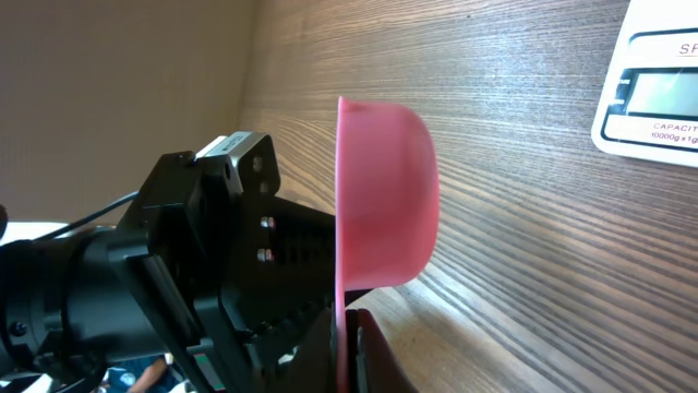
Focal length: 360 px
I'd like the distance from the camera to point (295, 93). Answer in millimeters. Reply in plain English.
From where the picture was taken, point (295, 93) is about 563 mm away.

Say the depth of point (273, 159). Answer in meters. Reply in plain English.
In this image, the depth of point (273, 159) is roughly 0.23 m.

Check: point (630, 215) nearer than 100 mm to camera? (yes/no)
no

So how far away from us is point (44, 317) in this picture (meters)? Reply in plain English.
Point (44, 317) lies at roughly 0.13 m from the camera.

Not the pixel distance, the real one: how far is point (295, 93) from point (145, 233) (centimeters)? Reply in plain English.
Point (145, 233) lies at a distance from point (295, 93) of about 49 cm.

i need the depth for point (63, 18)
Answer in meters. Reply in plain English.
In camera coordinates, point (63, 18) has a depth of 0.60 m.

